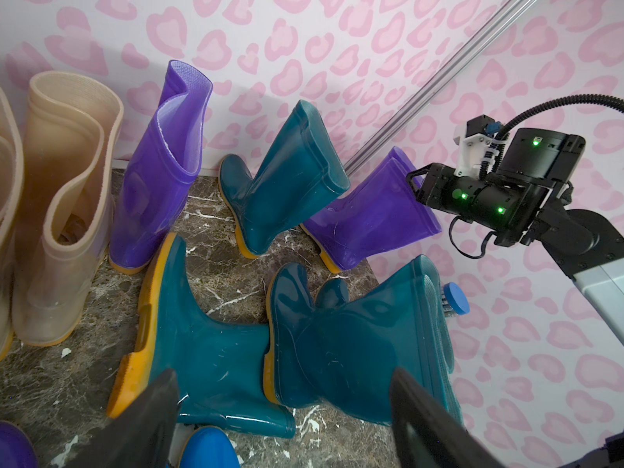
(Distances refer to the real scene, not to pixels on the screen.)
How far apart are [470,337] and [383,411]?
55.2cm

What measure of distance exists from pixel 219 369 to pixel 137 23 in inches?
18.61

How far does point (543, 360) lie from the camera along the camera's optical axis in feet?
2.127

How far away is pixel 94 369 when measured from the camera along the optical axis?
0.307m

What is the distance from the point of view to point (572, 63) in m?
0.595

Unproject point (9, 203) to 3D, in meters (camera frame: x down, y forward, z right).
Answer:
(-0.016, 0.124, -0.165)

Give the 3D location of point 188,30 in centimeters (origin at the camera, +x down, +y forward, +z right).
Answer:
(-28.4, 36.9, -18.4)

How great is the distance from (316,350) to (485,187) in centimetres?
33.1

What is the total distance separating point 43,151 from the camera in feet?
0.611

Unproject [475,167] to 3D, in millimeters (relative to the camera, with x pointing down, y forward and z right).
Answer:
(-98, 445, 254)

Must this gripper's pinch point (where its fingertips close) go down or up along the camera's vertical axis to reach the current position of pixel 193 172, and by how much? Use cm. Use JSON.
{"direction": "up", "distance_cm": 9.9}

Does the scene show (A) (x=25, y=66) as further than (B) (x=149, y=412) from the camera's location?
Yes

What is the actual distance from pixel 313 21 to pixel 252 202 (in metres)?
0.313

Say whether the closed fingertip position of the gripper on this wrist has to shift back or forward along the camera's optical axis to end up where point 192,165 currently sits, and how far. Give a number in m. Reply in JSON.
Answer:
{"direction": "forward", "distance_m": 0.123}

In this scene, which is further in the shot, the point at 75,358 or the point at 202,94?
the point at 75,358

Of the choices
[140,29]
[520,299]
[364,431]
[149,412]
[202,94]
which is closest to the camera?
[149,412]

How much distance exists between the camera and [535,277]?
25.69 inches

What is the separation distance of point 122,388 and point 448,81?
35.40 inches

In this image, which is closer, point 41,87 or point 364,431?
point 41,87

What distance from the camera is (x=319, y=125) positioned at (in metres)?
0.417

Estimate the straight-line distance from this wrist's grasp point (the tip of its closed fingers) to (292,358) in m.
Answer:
0.359

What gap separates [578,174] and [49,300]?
0.866 meters

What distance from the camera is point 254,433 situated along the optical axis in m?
0.385

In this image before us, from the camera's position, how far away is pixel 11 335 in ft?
0.829

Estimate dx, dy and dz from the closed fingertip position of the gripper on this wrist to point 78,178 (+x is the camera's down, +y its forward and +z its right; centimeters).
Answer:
(-8.4, 5.7, -13.9)

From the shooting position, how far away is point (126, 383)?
0.277m

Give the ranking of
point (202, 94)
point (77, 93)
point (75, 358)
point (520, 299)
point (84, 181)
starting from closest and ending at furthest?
point (84, 181) < point (77, 93) < point (202, 94) < point (75, 358) < point (520, 299)
